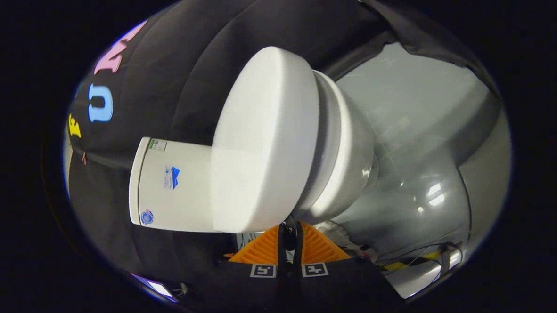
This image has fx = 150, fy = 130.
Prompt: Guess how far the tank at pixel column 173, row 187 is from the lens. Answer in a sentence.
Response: The depth of the tank at pixel column 173, row 187 is 37.0 centimetres.

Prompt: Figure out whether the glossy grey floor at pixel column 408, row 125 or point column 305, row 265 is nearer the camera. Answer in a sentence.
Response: Between the glossy grey floor at pixel column 408, row 125 and point column 305, row 265, the nearer to the camera turns out to be point column 305, row 265.

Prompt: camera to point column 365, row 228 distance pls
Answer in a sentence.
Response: In camera coordinates, point column 365, row 228 has a depth of 26.6 centimetres.

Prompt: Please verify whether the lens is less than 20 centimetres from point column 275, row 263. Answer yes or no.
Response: yes

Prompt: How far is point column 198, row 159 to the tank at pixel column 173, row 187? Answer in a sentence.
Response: Point column 198, row 159 and the tank at pixel column 173, row 187 are 13.3 centimetres apart.

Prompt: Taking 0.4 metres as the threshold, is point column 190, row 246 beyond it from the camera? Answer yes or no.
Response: yes

